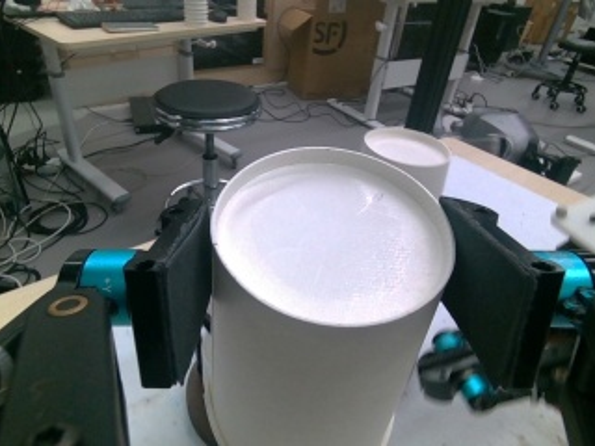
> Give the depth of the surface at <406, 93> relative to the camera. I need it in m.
2.92 metres
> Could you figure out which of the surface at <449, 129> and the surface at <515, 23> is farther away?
the surface at <515, 23>
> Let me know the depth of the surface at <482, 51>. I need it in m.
3.62 metres
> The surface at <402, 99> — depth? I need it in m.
2.83 metres
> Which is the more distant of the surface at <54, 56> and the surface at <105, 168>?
the surface at <105, 168>
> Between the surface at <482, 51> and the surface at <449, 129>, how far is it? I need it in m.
1.78 metres
